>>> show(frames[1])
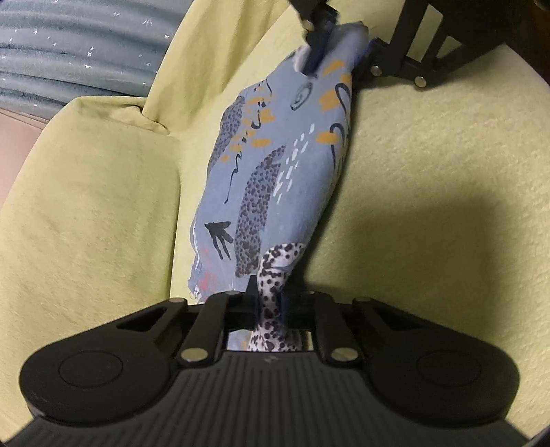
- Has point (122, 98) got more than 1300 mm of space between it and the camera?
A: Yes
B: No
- B
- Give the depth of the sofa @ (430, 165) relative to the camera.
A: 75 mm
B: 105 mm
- B
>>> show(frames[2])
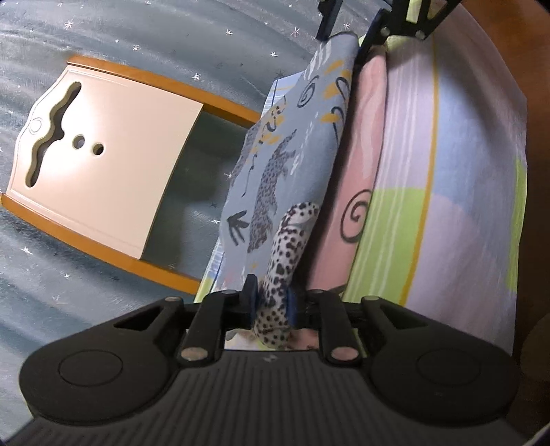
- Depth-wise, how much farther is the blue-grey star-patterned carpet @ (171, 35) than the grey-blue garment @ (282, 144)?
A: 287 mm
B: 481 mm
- A
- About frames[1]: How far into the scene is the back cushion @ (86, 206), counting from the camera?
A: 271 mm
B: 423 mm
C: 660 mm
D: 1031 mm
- B
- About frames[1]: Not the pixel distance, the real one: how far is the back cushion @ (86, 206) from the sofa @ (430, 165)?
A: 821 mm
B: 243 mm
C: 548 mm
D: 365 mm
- C
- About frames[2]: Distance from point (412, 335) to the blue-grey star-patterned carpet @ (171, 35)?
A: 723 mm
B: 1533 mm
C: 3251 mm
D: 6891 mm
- A
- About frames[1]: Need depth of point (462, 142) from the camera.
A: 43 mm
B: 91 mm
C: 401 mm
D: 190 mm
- B
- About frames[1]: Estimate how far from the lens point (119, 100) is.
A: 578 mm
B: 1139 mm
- A
